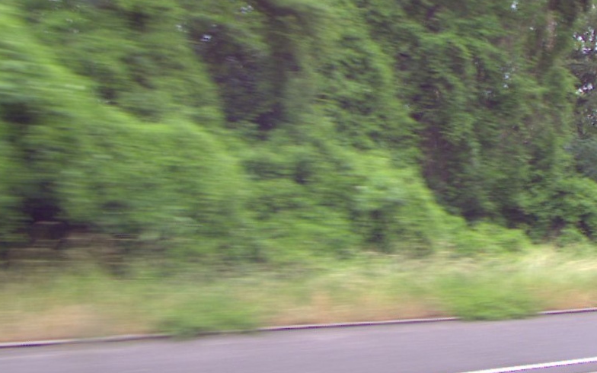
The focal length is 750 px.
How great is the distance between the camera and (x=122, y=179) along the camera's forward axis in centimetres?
1031

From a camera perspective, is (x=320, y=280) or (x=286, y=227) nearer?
(x=320, y=280)

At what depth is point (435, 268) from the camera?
1196 centimetres

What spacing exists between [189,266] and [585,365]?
5.48m

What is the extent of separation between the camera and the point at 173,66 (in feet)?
49.0

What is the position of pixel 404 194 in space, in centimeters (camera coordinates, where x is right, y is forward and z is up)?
(195, 1373, -15)

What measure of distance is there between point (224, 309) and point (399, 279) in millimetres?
3114

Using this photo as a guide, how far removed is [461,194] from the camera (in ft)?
71.3

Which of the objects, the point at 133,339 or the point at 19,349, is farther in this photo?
the point at 133,339

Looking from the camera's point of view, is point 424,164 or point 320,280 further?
point 424,164

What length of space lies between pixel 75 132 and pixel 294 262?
3891 millimetres

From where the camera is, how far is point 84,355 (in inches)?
272

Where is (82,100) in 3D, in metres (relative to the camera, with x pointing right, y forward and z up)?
(-2.88, 10.15, 1.09)

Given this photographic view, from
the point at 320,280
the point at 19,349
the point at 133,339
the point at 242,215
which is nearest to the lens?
the point at 19,349

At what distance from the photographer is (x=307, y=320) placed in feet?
30.0

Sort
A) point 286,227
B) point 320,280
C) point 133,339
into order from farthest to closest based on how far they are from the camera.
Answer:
point 286,227
point 320,280
point 133,339

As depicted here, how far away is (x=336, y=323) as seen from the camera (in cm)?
927

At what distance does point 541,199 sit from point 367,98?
6.93m

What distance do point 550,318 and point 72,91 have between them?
7260 mm

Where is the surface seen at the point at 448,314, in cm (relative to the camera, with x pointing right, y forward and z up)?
(211, 1046, -173)

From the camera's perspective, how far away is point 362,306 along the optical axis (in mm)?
9862

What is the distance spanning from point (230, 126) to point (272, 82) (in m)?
2.90

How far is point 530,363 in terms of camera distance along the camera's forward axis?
7.64 metres
